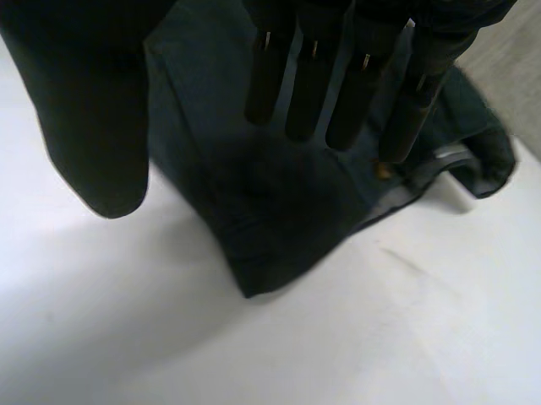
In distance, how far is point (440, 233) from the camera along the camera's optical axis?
293mm

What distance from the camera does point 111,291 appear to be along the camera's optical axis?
0.523 ft

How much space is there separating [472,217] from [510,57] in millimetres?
420

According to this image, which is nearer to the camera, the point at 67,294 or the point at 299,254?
the point at 67,294

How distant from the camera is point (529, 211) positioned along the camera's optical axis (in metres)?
0.434

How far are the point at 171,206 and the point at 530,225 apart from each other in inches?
17.29

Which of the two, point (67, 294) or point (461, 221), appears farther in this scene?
point (461, 221)

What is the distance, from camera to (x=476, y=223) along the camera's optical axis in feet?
1.115

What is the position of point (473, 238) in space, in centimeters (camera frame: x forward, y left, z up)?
(31.9, -19.9, -3.7)

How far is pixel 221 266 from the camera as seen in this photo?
0.613ft

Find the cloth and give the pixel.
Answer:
(254, 194)

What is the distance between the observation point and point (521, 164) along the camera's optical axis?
1.731ft

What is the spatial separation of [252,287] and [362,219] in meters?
0.104

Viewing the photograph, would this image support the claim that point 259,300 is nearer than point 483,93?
Yes

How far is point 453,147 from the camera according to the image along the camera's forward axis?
0.858 feet

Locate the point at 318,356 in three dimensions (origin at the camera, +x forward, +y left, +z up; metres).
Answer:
(0.184, -0.028, -0.087)

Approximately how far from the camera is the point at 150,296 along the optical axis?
0.165 metres

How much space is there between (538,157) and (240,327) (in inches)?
25.64
